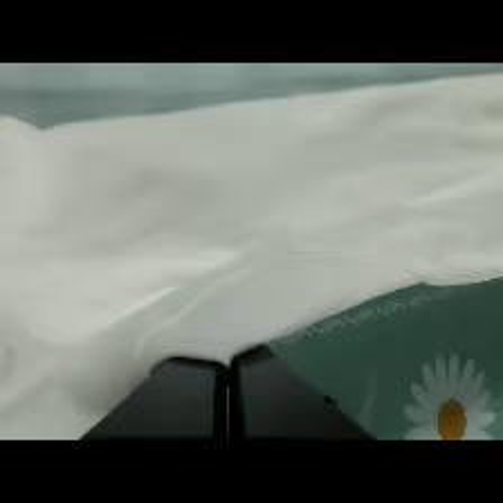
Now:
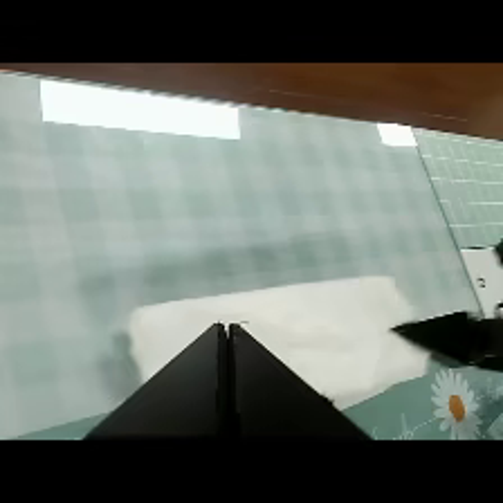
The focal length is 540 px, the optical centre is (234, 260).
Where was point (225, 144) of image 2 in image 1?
out of view
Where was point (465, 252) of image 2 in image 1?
out of view
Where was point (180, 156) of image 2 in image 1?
out of view
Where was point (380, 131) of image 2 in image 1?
out of view
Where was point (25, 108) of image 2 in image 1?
out of view
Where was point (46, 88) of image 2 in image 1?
out of view
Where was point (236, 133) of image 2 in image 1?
out of view
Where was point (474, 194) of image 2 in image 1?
out of view
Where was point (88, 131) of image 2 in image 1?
out of view
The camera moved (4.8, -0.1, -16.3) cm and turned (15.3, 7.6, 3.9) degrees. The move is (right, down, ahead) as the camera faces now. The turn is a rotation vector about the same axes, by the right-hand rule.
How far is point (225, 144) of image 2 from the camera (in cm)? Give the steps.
In image 1: out of view, so can't triangulate
Depth: about 71.9 cm
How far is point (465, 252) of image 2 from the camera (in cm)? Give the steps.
In image 1: out of view, so can't triangulate
Depth: about 98.5 cm
